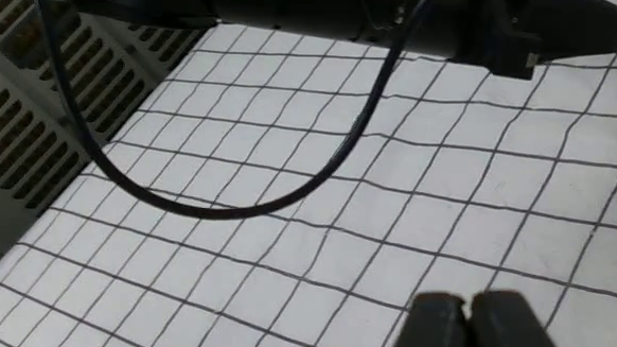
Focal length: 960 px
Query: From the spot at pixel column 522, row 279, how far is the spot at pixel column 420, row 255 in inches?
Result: 3.3 inches
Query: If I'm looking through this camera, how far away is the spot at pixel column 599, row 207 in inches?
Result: 21.4 inches
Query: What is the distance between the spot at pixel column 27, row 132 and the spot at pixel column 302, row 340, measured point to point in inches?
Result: 29.3 inches
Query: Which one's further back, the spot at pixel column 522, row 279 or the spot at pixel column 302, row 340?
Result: the spot at pixel column 302, row 340
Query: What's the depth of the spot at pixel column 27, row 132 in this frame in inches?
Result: 49.9 inches
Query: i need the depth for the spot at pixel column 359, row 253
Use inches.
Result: 25.6 inches
